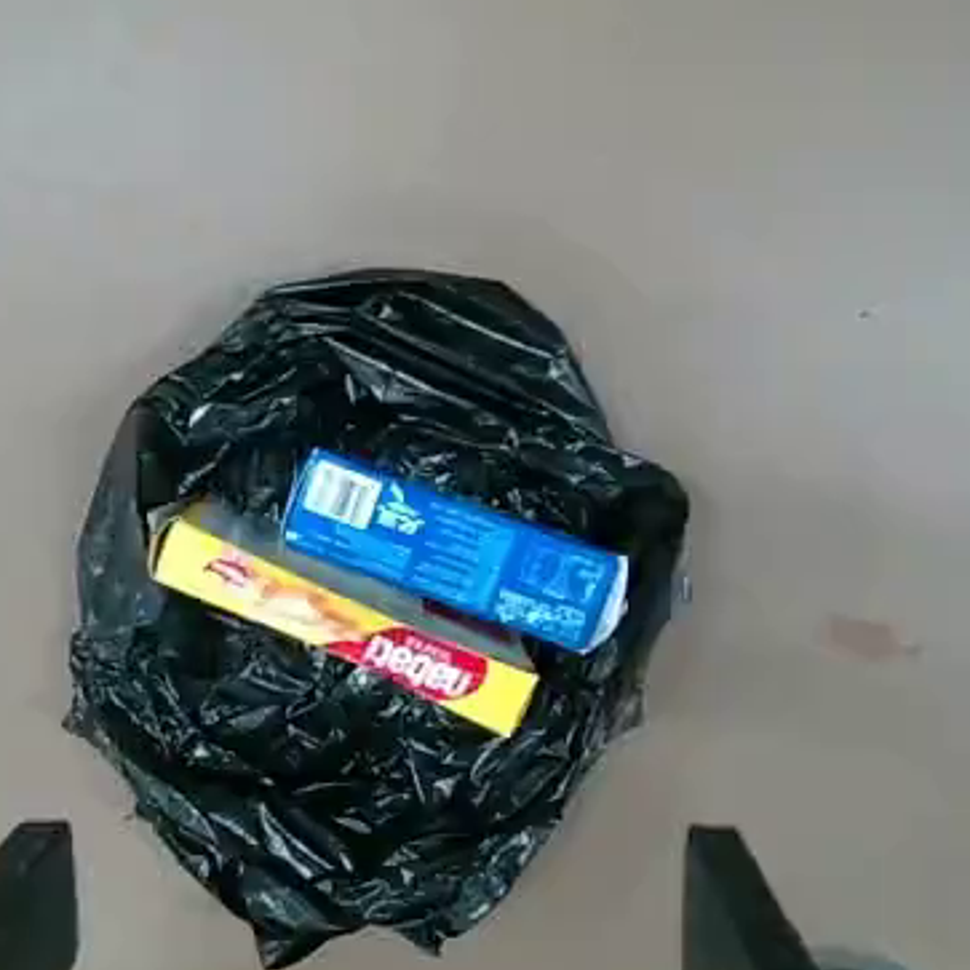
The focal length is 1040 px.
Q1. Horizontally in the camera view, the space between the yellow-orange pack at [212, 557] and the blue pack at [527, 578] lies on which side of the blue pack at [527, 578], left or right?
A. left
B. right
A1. A.

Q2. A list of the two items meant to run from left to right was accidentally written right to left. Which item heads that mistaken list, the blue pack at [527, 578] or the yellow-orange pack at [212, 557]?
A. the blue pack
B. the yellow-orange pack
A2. A.

